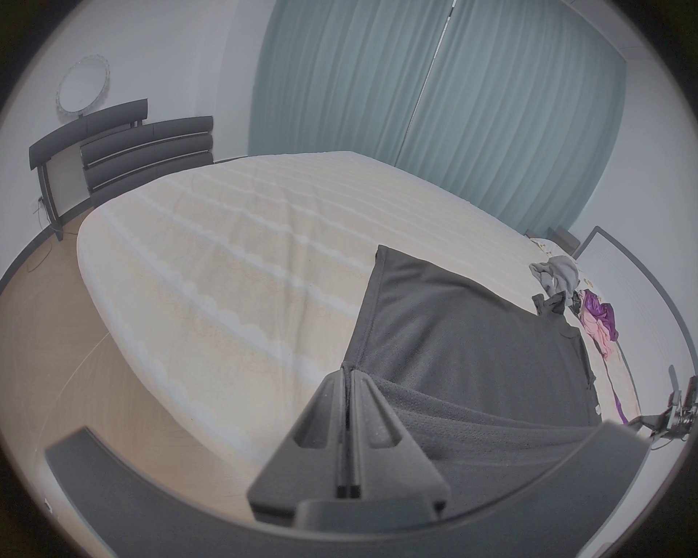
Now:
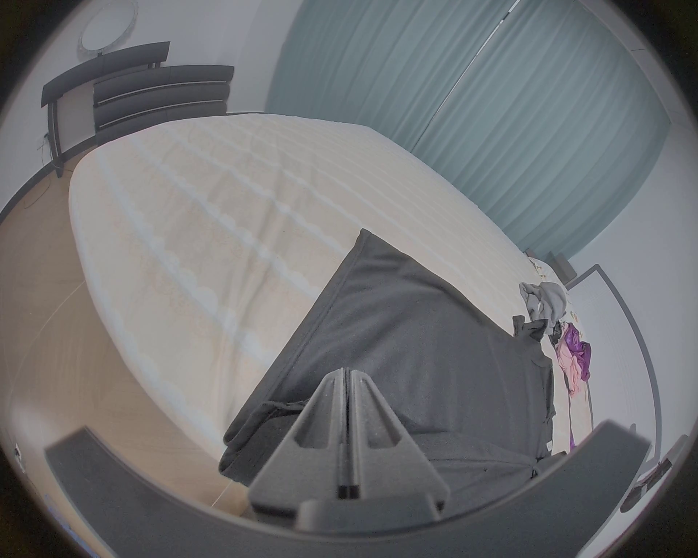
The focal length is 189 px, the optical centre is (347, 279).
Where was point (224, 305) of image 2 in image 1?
[273, 338]
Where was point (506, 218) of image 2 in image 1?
[499, 206]
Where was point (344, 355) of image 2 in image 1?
[399, 362]
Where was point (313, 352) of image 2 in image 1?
[369, 366]
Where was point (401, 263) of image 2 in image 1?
[422, 269]
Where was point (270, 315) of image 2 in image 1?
[319, 339]
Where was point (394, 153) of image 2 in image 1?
[382, 170]
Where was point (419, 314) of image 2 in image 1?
[450, 312]
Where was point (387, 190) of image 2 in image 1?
[387, 206]
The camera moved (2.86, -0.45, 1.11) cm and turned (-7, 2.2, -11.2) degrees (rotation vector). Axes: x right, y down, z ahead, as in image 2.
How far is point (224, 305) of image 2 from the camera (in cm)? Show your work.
In image 1: (273, 338)
Lens distortion: too large to triangulate
Depth by eye ≈ 14.4 cm
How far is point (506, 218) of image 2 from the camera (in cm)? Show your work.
In image 1: (499, 206)
Lens distortion: too large to triangulate
Depth by eye ≈ 122.7 cm
